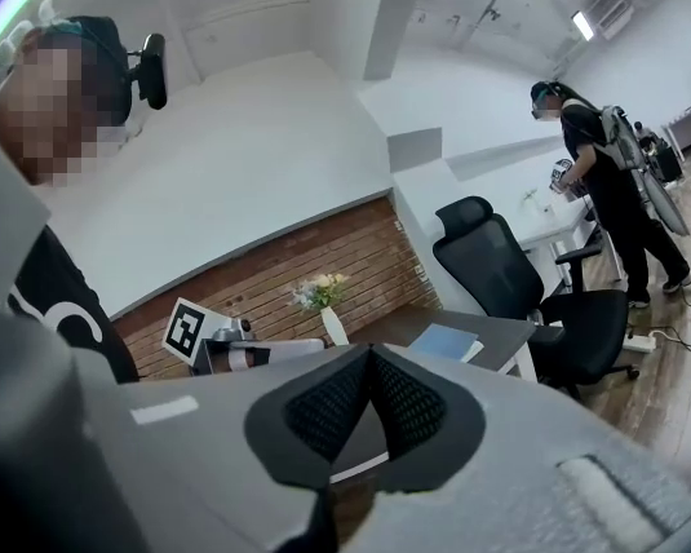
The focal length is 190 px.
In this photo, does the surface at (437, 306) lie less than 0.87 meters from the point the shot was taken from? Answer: No.
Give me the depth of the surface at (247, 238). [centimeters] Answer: Around 96.1 centimeters.
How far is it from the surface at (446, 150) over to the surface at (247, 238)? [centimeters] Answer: Around 135.6 centimeters.
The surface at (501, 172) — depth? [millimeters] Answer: Around 1251 millimeters.
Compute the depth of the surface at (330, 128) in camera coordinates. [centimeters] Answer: Around 103.2 centimeters.
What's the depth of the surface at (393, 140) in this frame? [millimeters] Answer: Around 848 millimeters.
